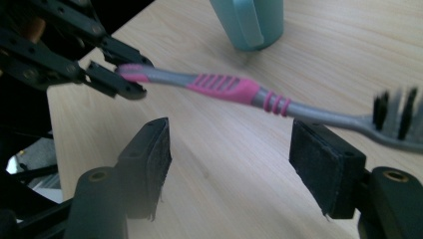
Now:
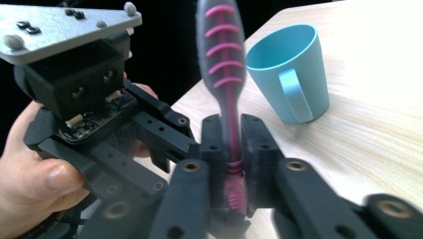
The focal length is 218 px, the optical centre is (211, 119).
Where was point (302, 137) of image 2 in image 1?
[251, 64]
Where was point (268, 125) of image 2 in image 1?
[219, 52]
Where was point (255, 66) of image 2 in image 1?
out of view
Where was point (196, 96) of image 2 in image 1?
[147, 18]
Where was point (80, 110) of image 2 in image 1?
out of view
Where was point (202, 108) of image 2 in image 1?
[153, 32]
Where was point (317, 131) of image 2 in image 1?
[266, 59]
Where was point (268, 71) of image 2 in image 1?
out of view
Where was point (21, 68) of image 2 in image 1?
out of view
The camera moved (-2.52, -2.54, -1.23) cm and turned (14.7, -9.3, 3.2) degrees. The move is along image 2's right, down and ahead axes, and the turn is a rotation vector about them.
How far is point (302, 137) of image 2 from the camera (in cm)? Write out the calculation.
In image 1: (251, 64)
Lens distortion: small
With the camera's turn undone = (251, 64) rotated by (-14.7, 9.3, -3.2) degrees = (286, 117)
Parallax in y = 117 - 137 = -20 px
Pixels from centre = 117 - 119 = -2 px
Depth = (focal length * move down - pixels from centre * move ahead) / parallax = (218 * (-2.54) - (-2) * (-1.23)) / (-20) = (-553.72 - 2.46) / (-20) = -556.18 / (-20) = 27.8 cm
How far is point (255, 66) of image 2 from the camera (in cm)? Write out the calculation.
In image 1: out of view, so can't triangulate
Depth by eye ≈ 28.9 cm
